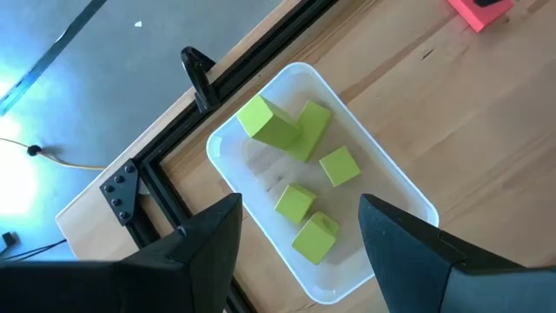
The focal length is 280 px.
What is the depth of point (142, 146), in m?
0.348
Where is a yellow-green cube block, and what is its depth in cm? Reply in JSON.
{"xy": [315, 239], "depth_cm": 24.5}
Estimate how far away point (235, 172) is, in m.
0.307
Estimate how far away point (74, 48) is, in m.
1.540
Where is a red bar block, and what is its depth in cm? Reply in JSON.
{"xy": [479, 16], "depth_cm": 25.9}
